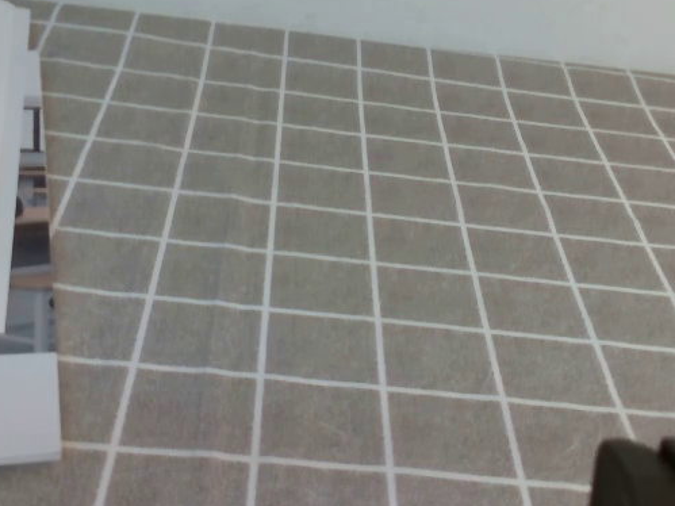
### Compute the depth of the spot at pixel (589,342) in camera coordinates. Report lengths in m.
Its depth is about 0.368 meters.

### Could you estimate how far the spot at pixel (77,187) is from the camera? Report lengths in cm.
Approximately 39.4 centimeters.

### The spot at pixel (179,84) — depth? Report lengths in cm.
It's 48.8 centimeters away.

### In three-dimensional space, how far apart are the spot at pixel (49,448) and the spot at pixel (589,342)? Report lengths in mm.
Roughly 230 millimeters in a straight line.

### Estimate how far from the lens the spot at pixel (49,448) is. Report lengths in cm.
It's 27.1 centimeters away.

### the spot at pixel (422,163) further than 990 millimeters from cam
Nope

